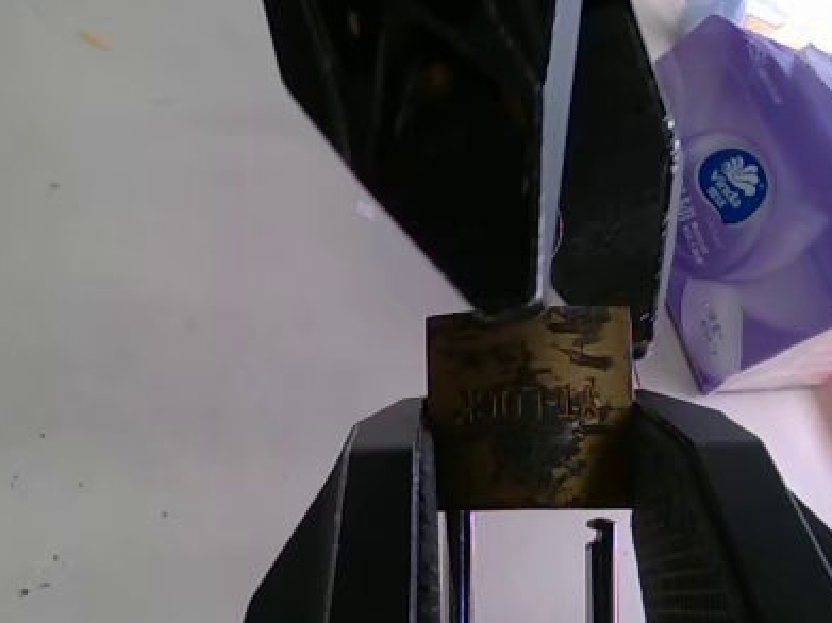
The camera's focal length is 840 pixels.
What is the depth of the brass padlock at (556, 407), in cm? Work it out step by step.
Actual size ≈ 2.3 cm
Edge pixels: (428, 410), (630, 406)
Size in the image = sqrt((630 - 428)^2 + (410 - 406)^2) = 202 px
Depth = focal length * actual size / size in the image = 840 * 2.3 / 202 = 9.6 cm
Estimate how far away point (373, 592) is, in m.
0.065
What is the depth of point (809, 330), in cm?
26.4
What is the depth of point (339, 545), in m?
0.069
